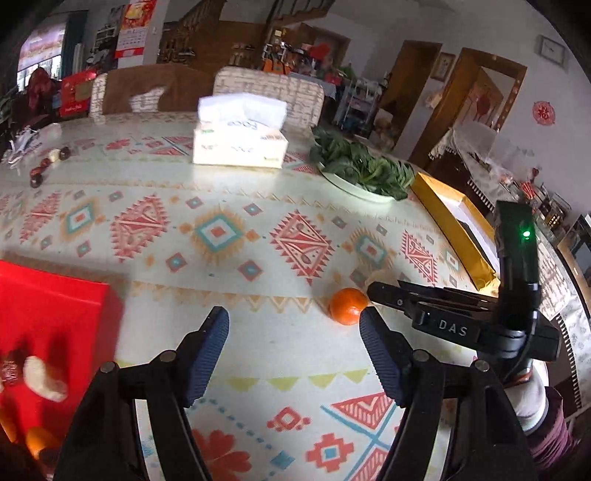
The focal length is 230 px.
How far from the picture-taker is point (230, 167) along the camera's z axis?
12.51 inches

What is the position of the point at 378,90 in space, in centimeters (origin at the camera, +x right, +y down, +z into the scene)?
(140.9, -265.6, 294.2)

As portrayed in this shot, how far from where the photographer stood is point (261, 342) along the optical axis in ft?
0.54

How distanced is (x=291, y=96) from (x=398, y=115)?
2991 millimetres

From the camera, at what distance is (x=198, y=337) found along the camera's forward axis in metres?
0.09

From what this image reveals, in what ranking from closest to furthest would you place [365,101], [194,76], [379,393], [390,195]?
[379,393]
[390,195]
[194,76]
[365,101]

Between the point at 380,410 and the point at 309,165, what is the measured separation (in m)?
0.38

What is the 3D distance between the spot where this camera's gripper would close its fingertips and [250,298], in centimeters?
6.8

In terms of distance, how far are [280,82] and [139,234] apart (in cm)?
74.4

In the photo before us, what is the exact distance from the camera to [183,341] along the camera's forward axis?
0.08m

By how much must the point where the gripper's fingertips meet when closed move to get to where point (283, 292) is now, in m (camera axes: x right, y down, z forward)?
(-0.009, 0.004, 0.070)

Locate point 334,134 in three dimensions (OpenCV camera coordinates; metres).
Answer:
(0.075, -0.217, 0.385)

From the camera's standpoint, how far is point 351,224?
30.1 centimetres

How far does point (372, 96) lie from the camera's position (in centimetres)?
302.8

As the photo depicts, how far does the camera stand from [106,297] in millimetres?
112

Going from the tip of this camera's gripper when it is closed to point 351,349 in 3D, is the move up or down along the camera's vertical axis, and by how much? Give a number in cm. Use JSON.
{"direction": "down", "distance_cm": 5.1}

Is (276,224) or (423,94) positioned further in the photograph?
(423,94)

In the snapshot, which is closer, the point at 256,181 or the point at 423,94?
the point at 256,181

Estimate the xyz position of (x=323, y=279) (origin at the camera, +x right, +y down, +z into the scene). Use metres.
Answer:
(0.029, 0.030, 0.223)

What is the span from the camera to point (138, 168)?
0.863 feet

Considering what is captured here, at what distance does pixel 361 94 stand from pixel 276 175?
3826mm

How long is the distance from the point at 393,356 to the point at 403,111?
3.65 metres

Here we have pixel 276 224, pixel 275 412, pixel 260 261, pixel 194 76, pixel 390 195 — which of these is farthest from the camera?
pixel 194 76

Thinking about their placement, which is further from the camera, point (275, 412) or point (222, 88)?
point (222, 88)

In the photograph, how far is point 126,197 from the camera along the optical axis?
0.724ft

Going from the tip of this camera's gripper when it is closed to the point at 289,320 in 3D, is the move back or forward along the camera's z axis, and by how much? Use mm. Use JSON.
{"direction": "forward", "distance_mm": 52}

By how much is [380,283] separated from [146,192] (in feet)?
0.94
